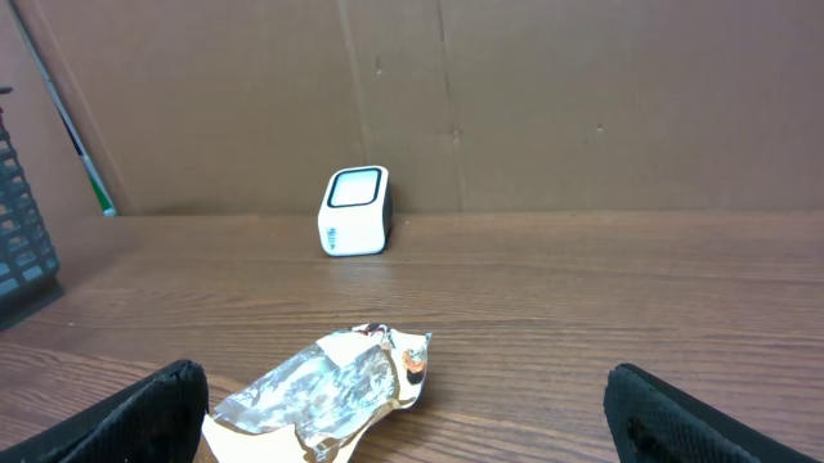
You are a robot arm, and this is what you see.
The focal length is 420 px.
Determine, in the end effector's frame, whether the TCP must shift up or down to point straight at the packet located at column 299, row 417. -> down
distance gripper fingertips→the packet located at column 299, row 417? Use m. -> 0.230 m
